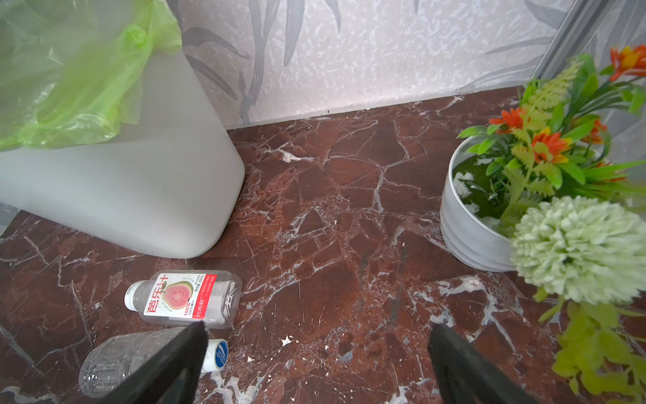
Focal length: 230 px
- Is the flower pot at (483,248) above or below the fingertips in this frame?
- In the frame, the flower pot at (483,248) is above the fingertips.
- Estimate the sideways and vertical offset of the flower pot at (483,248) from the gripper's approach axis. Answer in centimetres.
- The in-plane displacement from the gripper axis to the flower pot at (483,248) amounts to 16cm to the right and 4cm down.
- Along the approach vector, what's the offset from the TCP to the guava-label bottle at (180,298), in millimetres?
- 151mm more.
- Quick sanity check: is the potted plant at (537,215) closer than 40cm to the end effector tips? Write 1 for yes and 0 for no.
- 1
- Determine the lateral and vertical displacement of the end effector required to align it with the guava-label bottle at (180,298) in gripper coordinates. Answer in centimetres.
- In the end effector's frame, pointing the fingers straight at the guava-label bottle at (180,298) calls for a shift of 17cm to the left and 15cm down.
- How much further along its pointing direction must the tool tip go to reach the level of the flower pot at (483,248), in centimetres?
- Roughly 11cm ahead of the tips.
